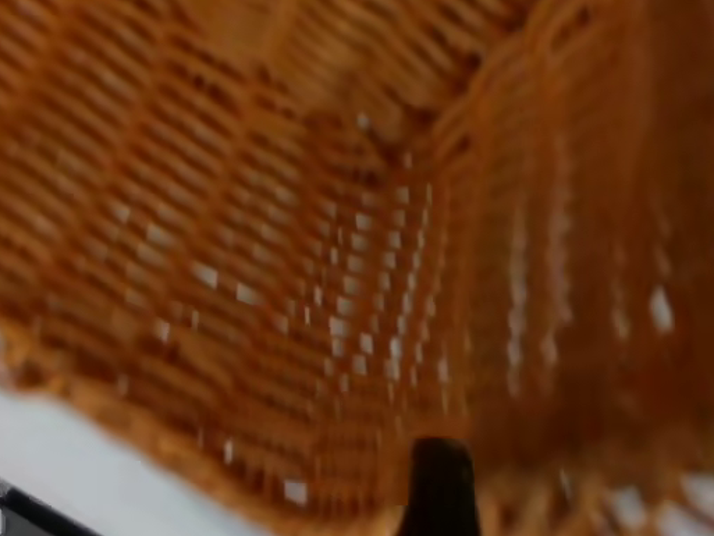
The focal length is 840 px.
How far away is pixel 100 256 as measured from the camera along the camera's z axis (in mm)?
224

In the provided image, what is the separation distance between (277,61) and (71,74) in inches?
2.29

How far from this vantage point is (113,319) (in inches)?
8.68

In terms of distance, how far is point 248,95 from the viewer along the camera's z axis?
23.6 centimetres

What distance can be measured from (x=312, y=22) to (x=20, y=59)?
0.08 meters

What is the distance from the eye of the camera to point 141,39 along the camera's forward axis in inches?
9.17

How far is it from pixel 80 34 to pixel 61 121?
0.083ft

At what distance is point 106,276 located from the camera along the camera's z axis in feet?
0.73

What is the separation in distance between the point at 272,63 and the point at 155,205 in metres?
0.05

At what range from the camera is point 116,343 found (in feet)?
0.72

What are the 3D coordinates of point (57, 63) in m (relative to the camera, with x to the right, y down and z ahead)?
(-0.082, -0.056, 0.231)

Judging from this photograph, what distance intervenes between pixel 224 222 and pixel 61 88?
0.186 ft

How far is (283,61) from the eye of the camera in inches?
8.72

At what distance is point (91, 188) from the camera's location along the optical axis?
228 millimetres

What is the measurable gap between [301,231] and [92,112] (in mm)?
66

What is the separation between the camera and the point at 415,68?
0.675 ft

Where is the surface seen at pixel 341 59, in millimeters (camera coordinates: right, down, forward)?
(-4, -52, 212)

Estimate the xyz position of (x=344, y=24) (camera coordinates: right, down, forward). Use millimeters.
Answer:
(-3, -59, 204)
